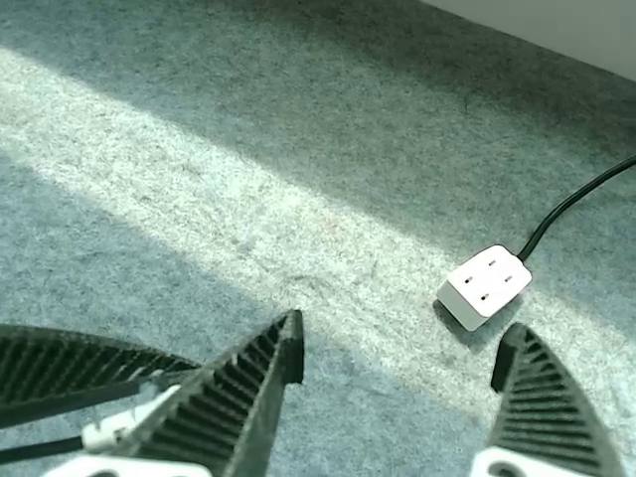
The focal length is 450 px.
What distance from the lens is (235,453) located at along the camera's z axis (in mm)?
80

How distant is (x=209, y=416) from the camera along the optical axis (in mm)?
85

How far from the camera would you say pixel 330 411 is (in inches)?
8.35

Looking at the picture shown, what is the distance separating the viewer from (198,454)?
7.8cm

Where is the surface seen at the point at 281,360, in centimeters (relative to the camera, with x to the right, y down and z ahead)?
(-1.2, 2.9, 10.5)

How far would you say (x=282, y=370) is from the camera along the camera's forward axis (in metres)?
0.106

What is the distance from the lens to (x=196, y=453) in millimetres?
78

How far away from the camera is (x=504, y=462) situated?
7.4 centimetres

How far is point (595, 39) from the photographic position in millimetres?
302

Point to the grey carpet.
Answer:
[200,149]

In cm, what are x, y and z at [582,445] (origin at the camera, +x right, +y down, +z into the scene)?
(4.5, 3.7, 8.0)

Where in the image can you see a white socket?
[484, 286]
